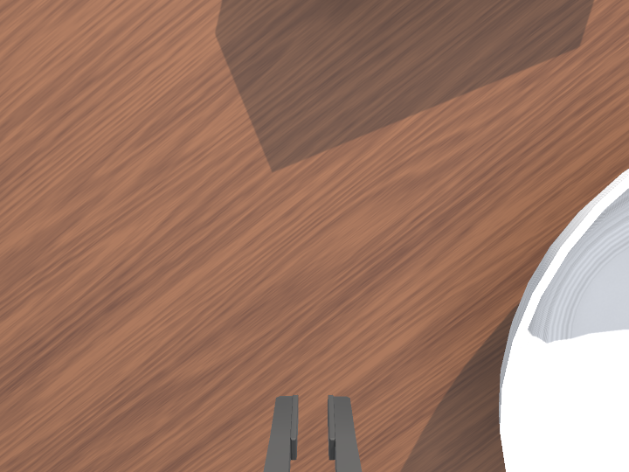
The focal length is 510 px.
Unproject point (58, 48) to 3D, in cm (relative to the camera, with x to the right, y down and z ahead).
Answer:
(-8.0, -5.8, 15.8)

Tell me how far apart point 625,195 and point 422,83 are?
0.08m

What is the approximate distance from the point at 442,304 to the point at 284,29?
0.381 feet

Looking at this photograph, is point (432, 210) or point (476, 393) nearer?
point (432, 210)

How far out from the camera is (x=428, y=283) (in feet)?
0.64

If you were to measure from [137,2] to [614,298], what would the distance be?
0.672 feet

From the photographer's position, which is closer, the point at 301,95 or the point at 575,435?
the point at 301,95

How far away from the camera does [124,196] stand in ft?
0.56

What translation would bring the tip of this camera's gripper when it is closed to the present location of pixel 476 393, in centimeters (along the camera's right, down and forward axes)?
(6.8, 1.3, 5.2)

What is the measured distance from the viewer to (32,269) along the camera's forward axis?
174 mm

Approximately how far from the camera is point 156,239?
0.580ft

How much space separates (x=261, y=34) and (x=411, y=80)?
0.174ft

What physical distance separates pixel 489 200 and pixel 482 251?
0.02 metres

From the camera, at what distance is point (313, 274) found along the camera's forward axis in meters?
0.19

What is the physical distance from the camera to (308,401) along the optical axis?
20.1 centimetres

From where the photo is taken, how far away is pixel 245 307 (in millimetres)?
187

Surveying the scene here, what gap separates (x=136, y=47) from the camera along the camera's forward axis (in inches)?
6.32

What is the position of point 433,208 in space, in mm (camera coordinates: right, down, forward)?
(44, -10, 187)

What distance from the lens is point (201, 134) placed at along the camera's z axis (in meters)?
0.17

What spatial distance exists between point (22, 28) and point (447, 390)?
7.84 inches

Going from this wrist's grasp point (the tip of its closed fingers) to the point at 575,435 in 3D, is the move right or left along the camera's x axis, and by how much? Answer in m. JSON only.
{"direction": "right", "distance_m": 0.108}

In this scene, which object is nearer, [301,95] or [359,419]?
[301,95]

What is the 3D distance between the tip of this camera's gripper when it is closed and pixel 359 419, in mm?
57

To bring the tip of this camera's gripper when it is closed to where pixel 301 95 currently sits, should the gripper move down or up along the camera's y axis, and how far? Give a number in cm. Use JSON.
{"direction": "up", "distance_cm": 10.0}

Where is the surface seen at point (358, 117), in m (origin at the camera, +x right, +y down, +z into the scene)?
(0.015, -0.041, 0.175)
